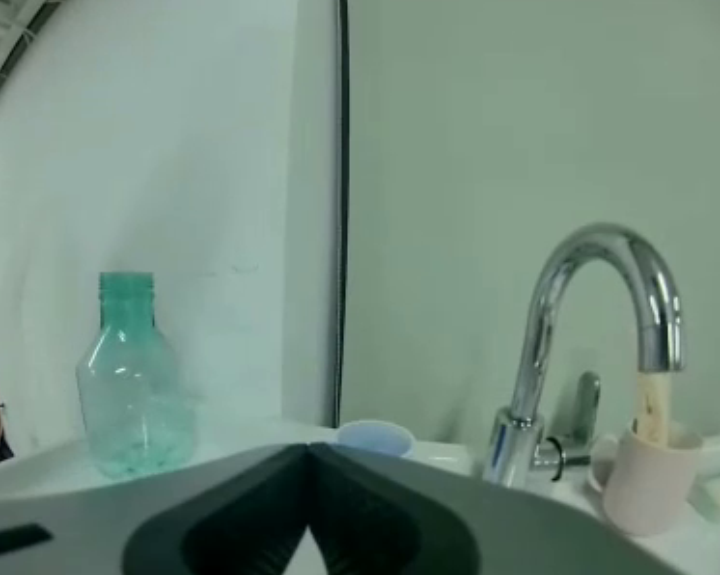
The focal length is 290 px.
(1) Give me the depth of the surface at (95, 72). [centimeters] Answer in JSON.
Solution: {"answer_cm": 47.3}
(2) How far is the surface at (537, 479) from me, looking through this camera in centimeters? Answer in JSON.
Solution: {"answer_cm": 22.7}
(3) What's the camera depth reading for the surface at (163, 47) in centimeters? Answer in JSON.
Solution: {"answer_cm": 40.9}
(4) Based on this photo, what's the distance between the surface at (174, 124) and the surface at (491, 417) in centimeters? Answer in JSON.
Solution: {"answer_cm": 70.1}
(5) Give the 3D distance separating the surface at (163, 47) and the surface at (537, 479). [centimeters] Answer in JSON.
Solution: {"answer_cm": 89.2}
(6) What's the z-distance of the surface at (491, 417) from the camera in centimeters? Answer in JSON.
Solution: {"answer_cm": 41.9}
(7) please estimate depth for the surface at (448, 334)
[centimeters] Answer in JSON.
Solution: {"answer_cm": 43.7}
